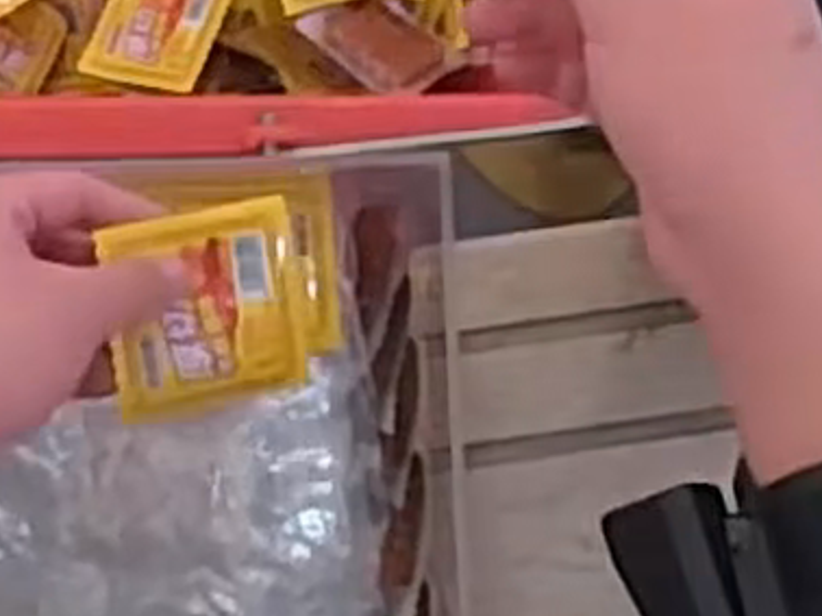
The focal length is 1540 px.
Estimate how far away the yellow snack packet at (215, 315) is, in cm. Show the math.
Endpoints: (110, 348), (304, 313)
Real span ≈ 6.7 cm
Apparent span = √((304 − 110)² + (348 − 313)²) = 197 px
Depth = focal length × real span ÷ apparent span = 1540 × 6.7 ÷ 197 = 52.4 cm
